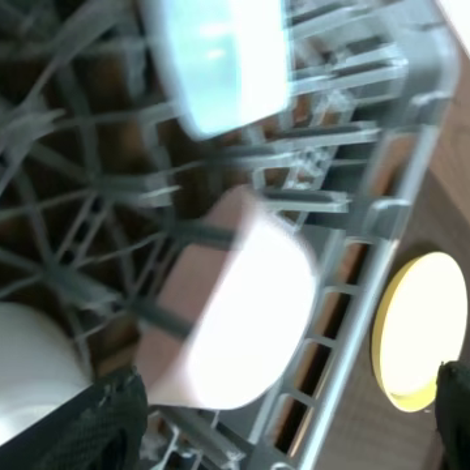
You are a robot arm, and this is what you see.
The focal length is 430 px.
The forward offset of the white bowl located at x=218, y=38 from the gripper's fingertips along the approach axis is 13.1 cm.
Centering the tool tip on the white bowl located at x=218, y=38 calls for a sideways translation of 2.9 cm left.
In the gripper's frame, the white bowl located at x=218, y=38 sits relative to its pointing line, up or down, at 6.8 cm up.
